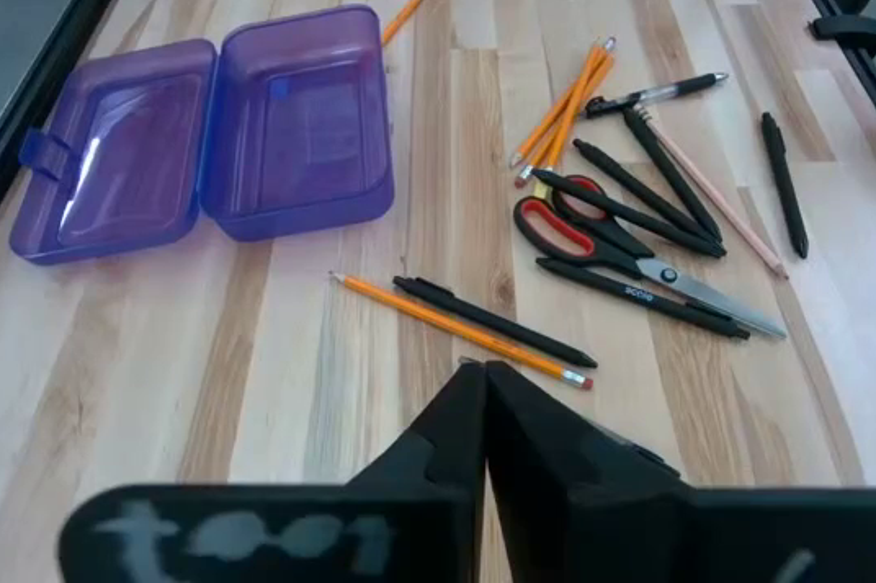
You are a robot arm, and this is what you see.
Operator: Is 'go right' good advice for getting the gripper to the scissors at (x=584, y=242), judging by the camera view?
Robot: yes
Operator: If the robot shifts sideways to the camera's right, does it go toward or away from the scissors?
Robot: toward
